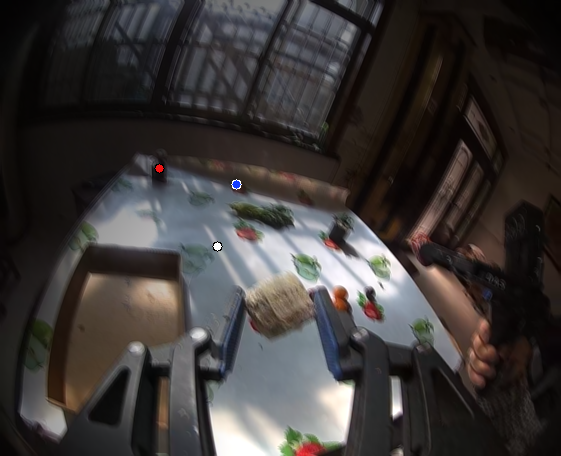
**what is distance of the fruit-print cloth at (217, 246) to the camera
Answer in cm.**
48.3

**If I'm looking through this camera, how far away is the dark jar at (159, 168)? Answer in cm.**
61.4

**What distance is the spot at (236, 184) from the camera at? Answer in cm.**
76.7

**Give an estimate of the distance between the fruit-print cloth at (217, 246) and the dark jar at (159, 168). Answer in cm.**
38.1

